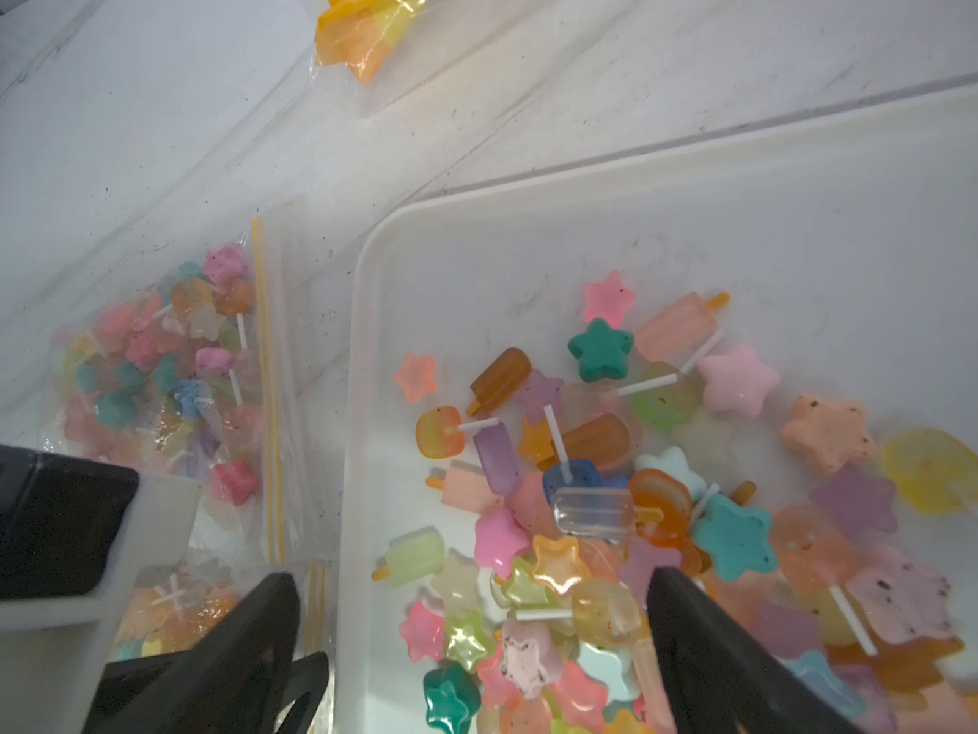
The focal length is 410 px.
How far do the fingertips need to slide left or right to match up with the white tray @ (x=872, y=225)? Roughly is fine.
Something like 14 centimeters right.
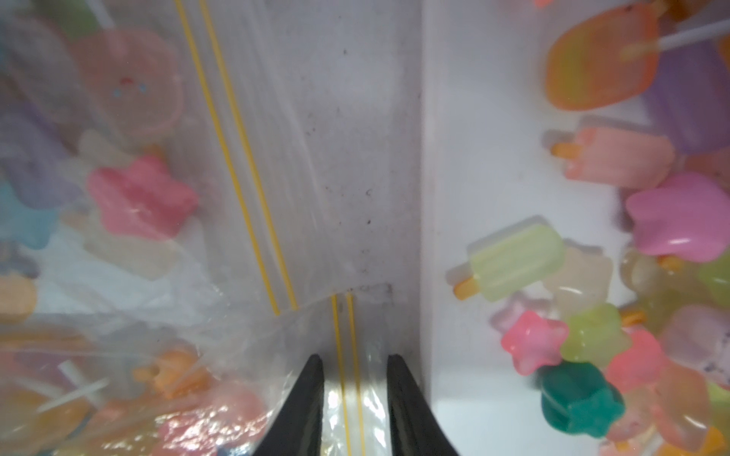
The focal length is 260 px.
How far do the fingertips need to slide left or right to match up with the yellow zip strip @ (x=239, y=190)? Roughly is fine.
Something like 4 centimeters left.
